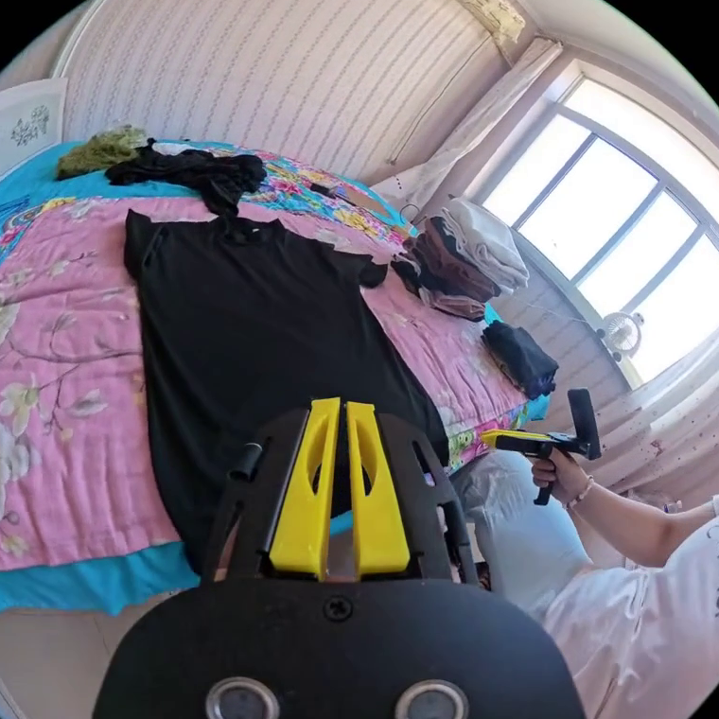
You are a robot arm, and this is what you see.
### Where along the depth axis is the point at [355, 303], counting from the camera?
~665 mm

### Estimate the camera's range to the point at [162, 514].
~217 mm

### closer one? the point at [278, 176] / the point at [173, 295]
the point at [173, 295]

### quick q: the point at [474, 286] farther from cam than the point at [425, 545]?
yes

